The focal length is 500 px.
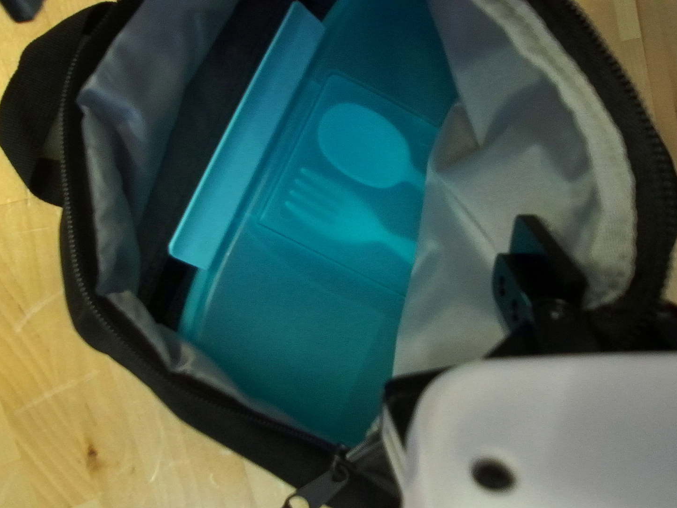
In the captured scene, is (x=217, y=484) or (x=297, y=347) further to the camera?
(x=217, y=484)

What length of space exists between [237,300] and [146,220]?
0.182ft

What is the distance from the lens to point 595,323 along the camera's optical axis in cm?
11.6

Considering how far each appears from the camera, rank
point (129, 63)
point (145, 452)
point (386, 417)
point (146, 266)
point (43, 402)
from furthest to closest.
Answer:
point (145, 452)
point (43, 402)
point (146, 266)
point (129, 63)
point (386, 417)

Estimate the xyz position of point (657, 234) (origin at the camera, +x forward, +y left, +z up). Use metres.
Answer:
(0.109, -0.072, 0.004)

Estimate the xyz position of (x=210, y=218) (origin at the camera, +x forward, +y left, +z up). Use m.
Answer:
(0.217, 0.055, 0.015)

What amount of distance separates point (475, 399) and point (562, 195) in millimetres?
88

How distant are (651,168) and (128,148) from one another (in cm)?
19.5

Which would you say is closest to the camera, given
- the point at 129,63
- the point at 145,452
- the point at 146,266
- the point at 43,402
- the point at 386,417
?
the point at 386,417

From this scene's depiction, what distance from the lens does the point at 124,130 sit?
0.212 m

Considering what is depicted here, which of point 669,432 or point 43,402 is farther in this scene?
point 43,402

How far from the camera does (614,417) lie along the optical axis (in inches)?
2.75

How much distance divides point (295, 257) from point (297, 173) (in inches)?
1.55

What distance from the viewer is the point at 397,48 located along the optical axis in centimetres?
24.5

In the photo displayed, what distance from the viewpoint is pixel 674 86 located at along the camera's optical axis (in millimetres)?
470

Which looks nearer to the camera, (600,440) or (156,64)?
(600,440)

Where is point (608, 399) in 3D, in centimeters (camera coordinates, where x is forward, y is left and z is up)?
(7.2, -4.0, -2.1)

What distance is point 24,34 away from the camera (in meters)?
0.283

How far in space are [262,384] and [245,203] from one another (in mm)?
83

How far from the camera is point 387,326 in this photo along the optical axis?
247mm

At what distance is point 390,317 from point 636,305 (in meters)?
0.142

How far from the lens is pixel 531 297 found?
0.122 m

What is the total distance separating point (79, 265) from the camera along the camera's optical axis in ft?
0.632
